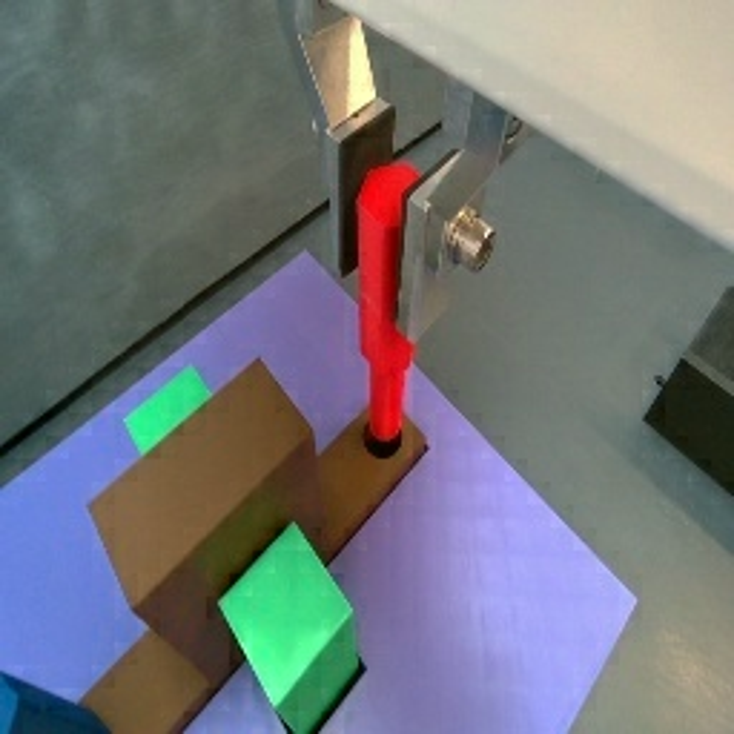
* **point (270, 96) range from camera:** 36.9 centimeters
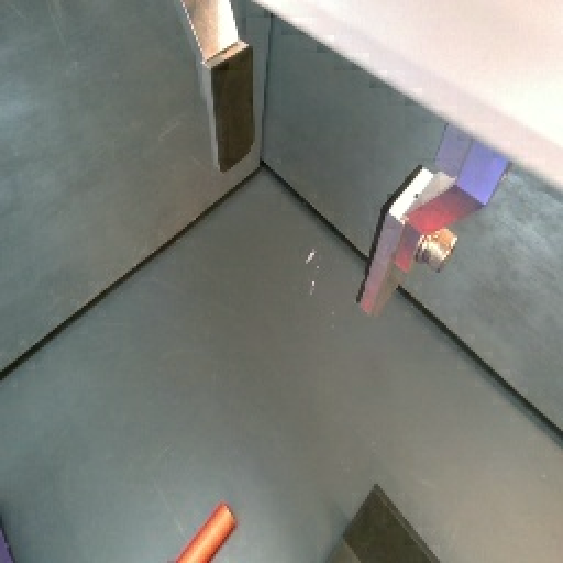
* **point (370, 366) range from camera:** 31.6 centimeters
